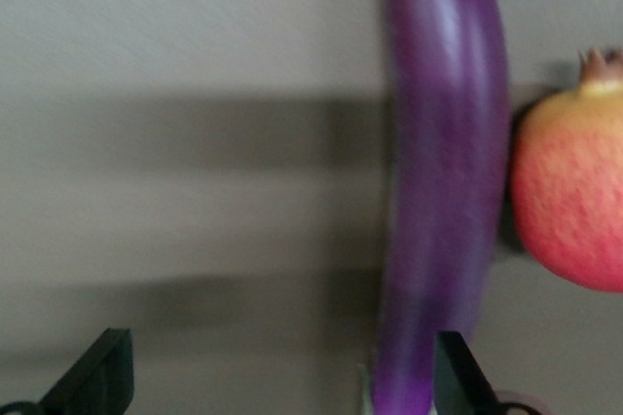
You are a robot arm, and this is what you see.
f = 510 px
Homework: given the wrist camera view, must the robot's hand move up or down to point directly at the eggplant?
up
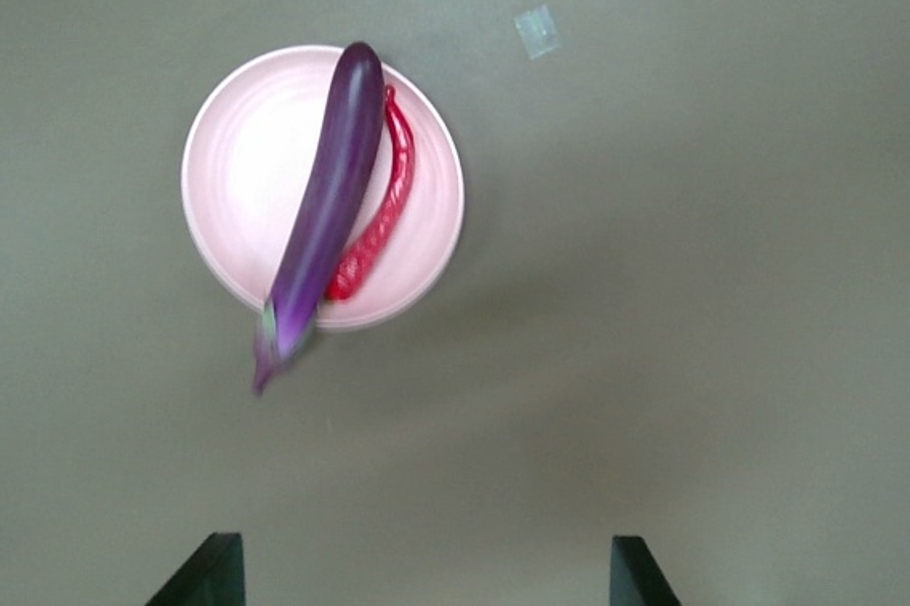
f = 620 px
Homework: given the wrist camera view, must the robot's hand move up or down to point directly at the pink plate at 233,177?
up
